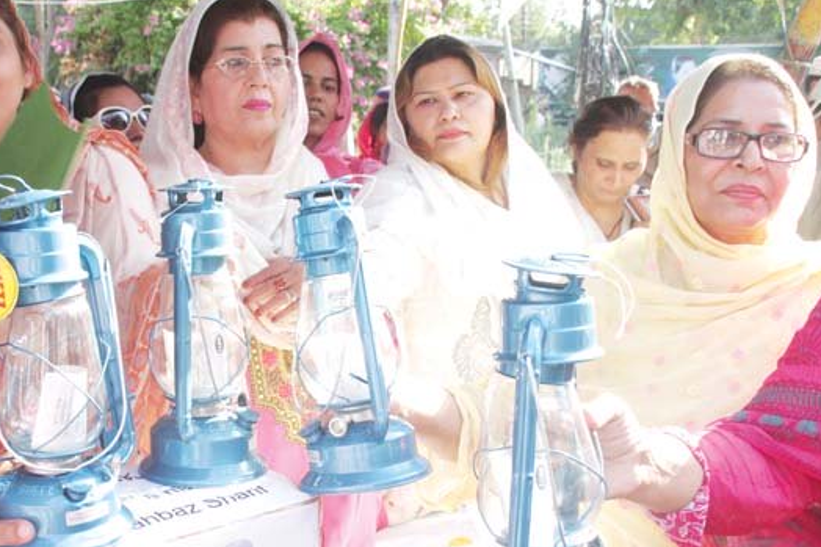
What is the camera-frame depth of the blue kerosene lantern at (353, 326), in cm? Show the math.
Edge pixels: (292, 193), (376, 493)
Real size across the view ~ 37.5 cm
Size in pixels = sqrt((376 - 292)**2 + (493 - 193)**2) = 312 px
Focal length ~ 930 px
Distance from the camera = focal length * real size / size in pixels = 930 * 37.5 / 312 = 111.8 cm
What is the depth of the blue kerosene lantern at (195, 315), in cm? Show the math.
Edge pixels: (170, 187), (211, 486)
Real size across the view ~ 37.5 cm
Size in pixels = sqrt((211 - 170)**2 + (486 - 187)**2) = 302 px
Distance from the camera = focal length * real size / size in pixels = 930 * 37.5 / 302 = 115.5 cm
